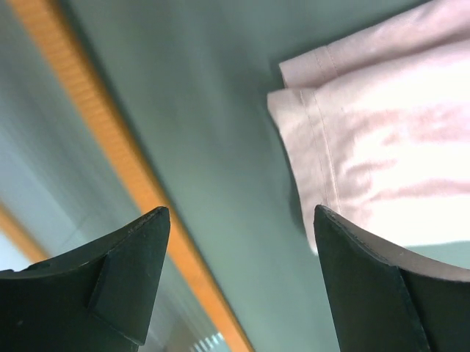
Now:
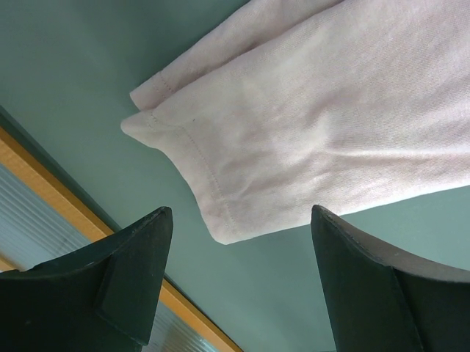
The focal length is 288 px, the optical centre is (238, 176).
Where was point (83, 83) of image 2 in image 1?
[221, 46]
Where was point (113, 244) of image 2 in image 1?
on the gripper
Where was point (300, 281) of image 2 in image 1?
hidden
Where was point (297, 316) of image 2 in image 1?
hidden
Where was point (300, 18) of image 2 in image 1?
out of view
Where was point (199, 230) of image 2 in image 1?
[283, 233]
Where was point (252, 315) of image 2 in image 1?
[300, 333]
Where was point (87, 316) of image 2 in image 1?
on the gripper
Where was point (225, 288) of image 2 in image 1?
[282, 300]
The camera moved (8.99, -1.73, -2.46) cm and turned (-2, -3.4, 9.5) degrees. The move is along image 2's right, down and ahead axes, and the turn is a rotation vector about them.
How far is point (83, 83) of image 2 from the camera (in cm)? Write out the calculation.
Match in image 1: (221, 46)
Lens distortion: small
With the camera's turn undone = (221, 46) rotated by (2, 3.4, -9.5) degrees = (216, 38)
Parallax in x = 216 − 83 = 133 px
Pixels from centre = 216 − 238 = -22 px
Depth = (focal length × move right − pixels from centre × move ahead) ÷ parallax = (288 × 8.99 − (-22) × (-2.46)) ÷ 133 = (2589.12 − 54.12) ÷ 133 = 2535 ÷ 133 = 19.1 cm
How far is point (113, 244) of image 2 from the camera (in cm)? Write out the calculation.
Match in image 1: it moves with the camera, so can't triangulate
Estimated depth ≈ 9.3 cm
